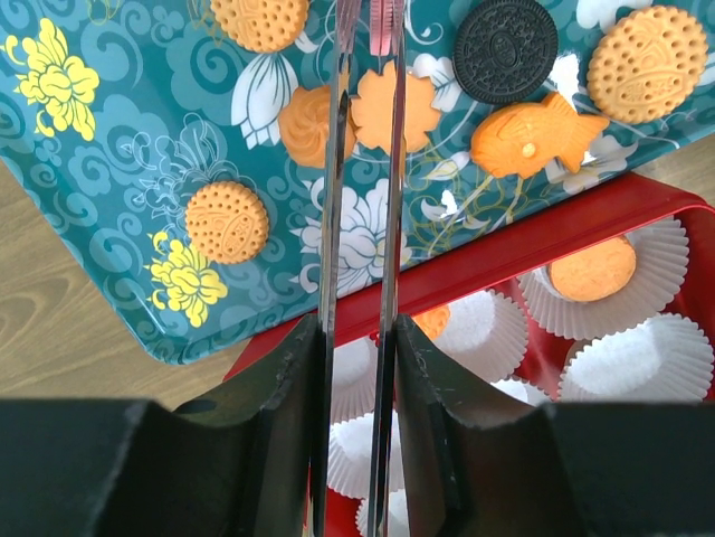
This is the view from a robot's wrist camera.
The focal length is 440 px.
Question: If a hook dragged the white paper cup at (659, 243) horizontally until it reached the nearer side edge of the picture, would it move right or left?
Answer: Right.

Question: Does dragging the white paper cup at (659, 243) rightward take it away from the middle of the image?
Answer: Yes.

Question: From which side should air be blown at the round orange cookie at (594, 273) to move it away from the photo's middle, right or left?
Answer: Left.

